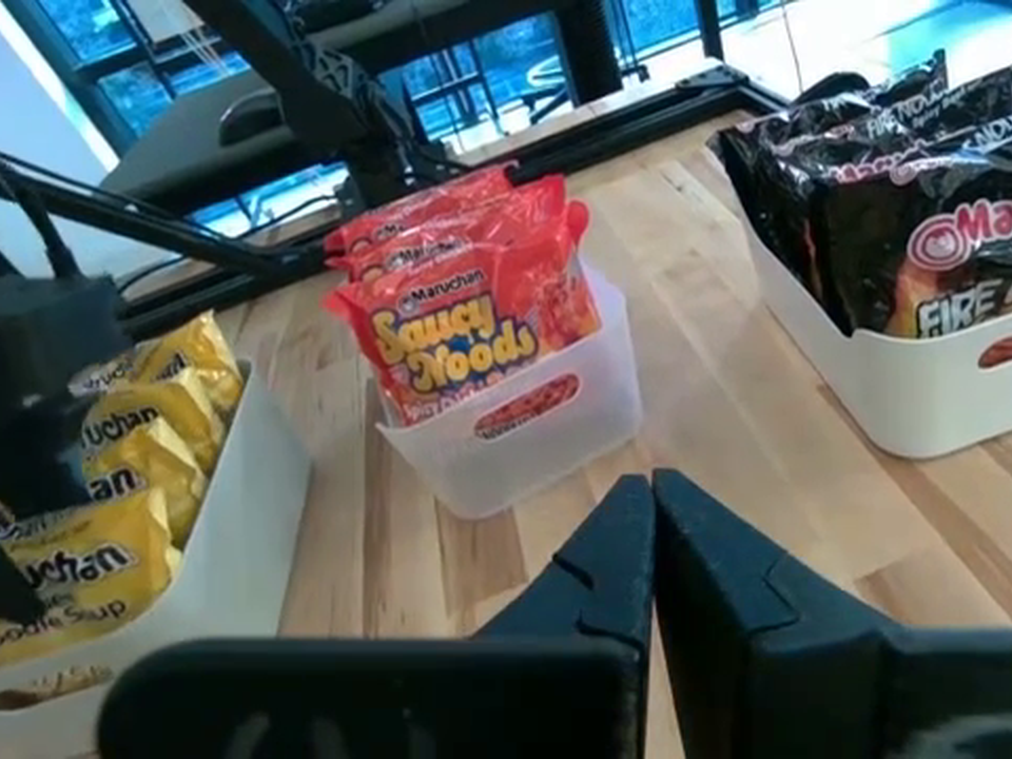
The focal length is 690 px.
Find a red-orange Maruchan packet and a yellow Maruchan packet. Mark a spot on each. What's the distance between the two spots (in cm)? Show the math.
Red-orange Maruchan packet: at (460, 317), depth: about 36.5 cm
Yellow Maruchan packet: at (95, 557), depth: about 28.3 cm
Gap in the image plane: about 17.6 cm
Depth gap = 36.5 - 28.3 = 8.2 cm
Distance = sqrt(gap in the image plane^2 + depth gap^2) = sqrt(17.6^2 + 8.2^2) = 19.4 cm
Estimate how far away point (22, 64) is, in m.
2.852
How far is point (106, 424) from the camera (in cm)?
35.5
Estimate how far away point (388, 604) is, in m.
0.350
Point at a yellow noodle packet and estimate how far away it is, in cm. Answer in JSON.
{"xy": [129, 407], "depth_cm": 35.5}
